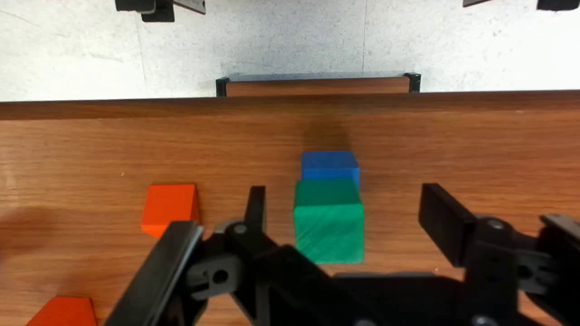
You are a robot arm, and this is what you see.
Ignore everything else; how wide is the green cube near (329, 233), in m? 0.031 m.
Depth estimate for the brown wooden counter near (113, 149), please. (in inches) 8.1 in.
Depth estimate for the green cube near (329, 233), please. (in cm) 15.1 cm.
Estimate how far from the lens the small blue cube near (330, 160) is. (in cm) 18.2 cm.
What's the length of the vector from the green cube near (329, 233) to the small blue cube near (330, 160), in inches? 1.8 in.
